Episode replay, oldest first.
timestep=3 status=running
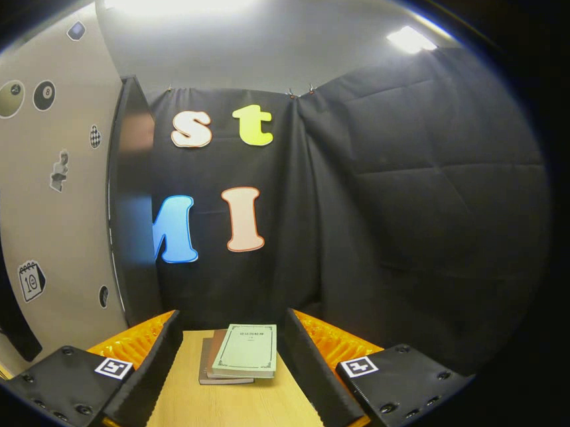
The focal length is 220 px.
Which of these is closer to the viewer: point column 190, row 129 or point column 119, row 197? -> point column 119, row 197
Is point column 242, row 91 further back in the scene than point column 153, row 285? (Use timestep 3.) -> Yep.
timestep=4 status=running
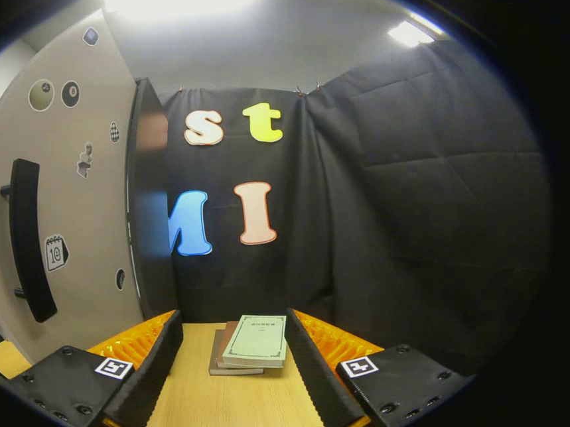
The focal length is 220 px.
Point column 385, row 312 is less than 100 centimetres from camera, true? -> Yep.
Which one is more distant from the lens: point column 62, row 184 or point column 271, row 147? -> point column 271, row 147
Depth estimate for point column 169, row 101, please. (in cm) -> 81.6
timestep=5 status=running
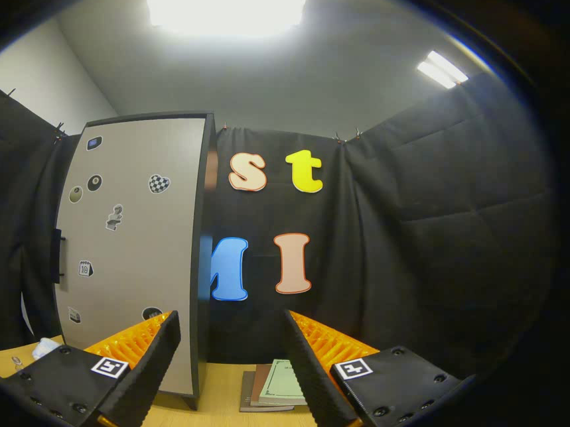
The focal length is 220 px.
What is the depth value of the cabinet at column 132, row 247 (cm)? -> 35.4
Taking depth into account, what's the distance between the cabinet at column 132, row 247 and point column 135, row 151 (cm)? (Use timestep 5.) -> 26.1
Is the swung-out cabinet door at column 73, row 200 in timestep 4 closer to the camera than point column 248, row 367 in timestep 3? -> Yep.
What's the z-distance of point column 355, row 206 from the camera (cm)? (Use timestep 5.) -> 91.6
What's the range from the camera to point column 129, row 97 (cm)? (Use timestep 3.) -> 29.4
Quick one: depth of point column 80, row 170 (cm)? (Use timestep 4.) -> 17.0
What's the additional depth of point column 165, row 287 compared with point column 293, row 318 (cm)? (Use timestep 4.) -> 35.7
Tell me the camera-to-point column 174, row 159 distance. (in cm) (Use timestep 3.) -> 76.9
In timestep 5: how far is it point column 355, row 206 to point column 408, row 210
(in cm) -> 24.6
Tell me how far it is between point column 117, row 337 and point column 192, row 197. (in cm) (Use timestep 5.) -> 39.7
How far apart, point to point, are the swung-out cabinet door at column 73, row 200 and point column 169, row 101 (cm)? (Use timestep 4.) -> 96.9
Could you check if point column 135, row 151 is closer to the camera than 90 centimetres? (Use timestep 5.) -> Yep.
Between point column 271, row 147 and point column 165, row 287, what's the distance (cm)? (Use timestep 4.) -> 80.3
